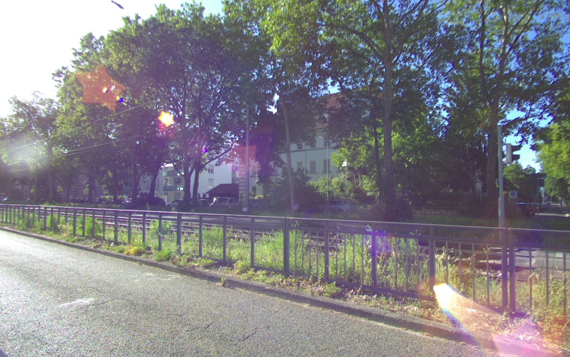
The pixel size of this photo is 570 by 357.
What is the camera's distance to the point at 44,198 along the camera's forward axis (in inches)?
2556

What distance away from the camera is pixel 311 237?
1357 centimetres

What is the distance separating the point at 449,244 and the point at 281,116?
2369 centimetres

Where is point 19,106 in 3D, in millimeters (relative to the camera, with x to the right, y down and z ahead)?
(-42320, -11199, 52112)

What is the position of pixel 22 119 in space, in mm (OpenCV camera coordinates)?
(-41526, -9001, 51784)

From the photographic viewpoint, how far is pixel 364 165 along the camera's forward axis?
126 ft

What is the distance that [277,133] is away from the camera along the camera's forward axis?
1401 inches

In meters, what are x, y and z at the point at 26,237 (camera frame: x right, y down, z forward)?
(-9.27, 2.04, 11.70)

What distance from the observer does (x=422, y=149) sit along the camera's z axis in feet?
122

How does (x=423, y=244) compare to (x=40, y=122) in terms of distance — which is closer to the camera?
(x=423, y=244)

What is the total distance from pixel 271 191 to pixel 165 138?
2303 cm

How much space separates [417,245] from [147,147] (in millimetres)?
38919

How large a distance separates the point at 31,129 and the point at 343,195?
1948 inches

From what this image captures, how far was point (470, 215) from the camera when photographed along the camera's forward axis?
71.4 feet

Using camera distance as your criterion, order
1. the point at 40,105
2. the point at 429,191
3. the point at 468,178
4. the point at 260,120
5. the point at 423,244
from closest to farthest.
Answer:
the point at 423,244
the point at 260,120
the point at 429,191
the point at 468,178
the point at 40,105

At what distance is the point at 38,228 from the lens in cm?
1370

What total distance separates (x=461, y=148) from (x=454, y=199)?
1157cm

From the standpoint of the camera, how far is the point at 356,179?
44.4m

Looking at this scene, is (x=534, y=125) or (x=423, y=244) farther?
(x=534, y=125)

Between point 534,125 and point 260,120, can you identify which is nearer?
point 534,125

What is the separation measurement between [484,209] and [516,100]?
7.16m

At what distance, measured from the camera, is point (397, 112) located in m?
21.9

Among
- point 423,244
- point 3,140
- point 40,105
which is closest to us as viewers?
point 423,244
